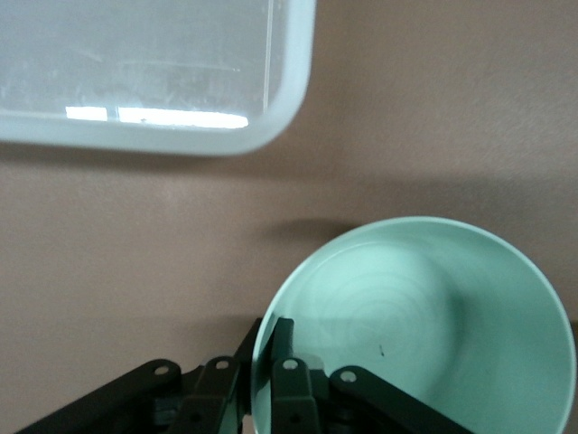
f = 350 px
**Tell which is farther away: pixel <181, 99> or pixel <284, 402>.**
pixel <181, 99>

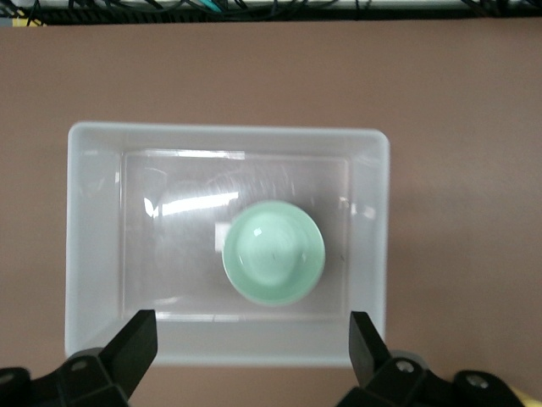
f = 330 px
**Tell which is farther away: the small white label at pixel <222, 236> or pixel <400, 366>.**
the small white label at pixel <222, 236>

